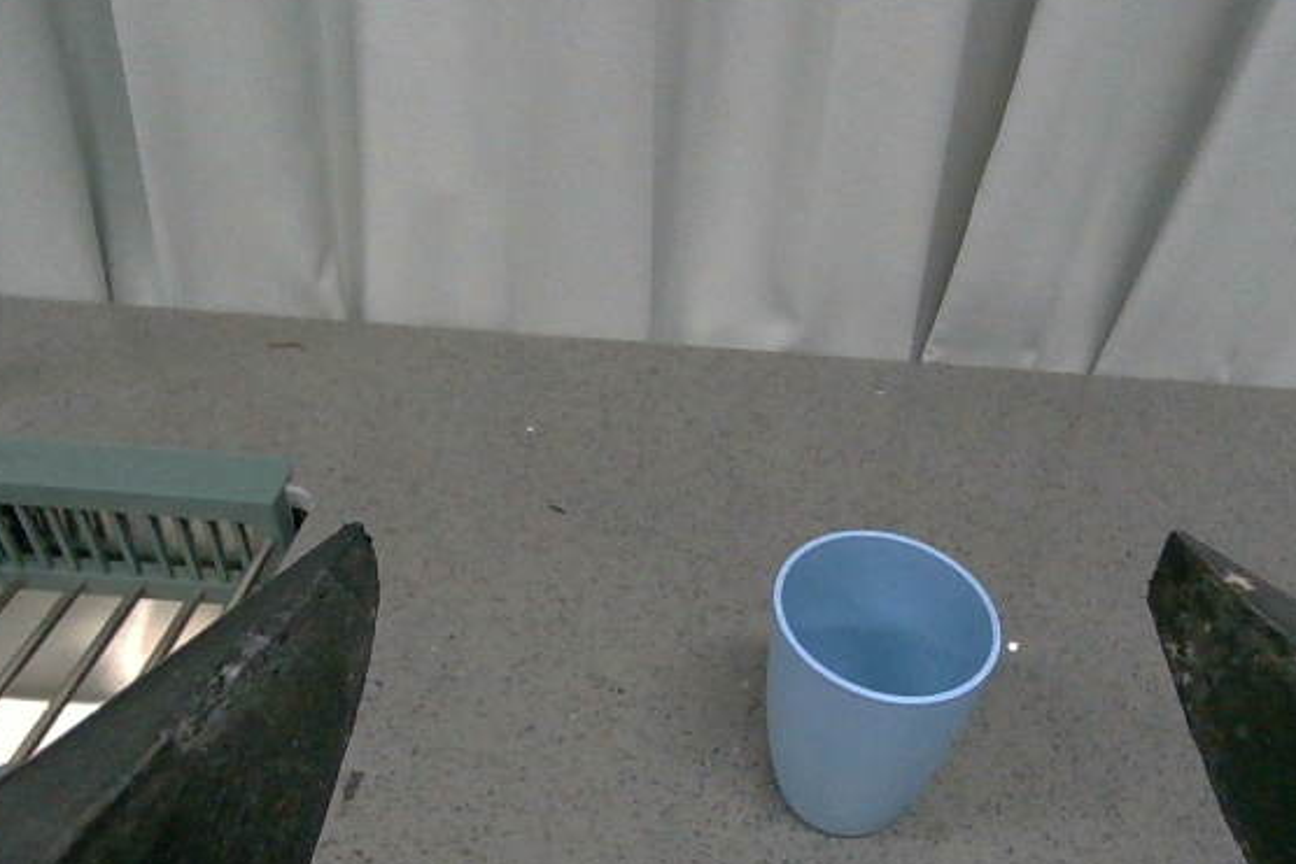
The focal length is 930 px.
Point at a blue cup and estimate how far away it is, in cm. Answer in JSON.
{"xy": [884, 653], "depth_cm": 37.2}
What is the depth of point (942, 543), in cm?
50.9
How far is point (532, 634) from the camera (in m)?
0.435
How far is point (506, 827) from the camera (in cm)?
35.7
